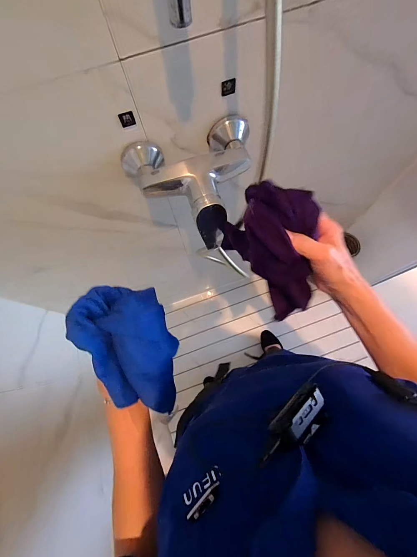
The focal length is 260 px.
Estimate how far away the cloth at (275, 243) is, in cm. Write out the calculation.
Edge pixels: (277, 185), (277, 321)
Actual size ≈ 18.5 cm
Apparent size = 321 - 185 = 136 px
Depth = focal length * actual size / apparent size = 260 * 18.5 / 136 = 35.4 cm
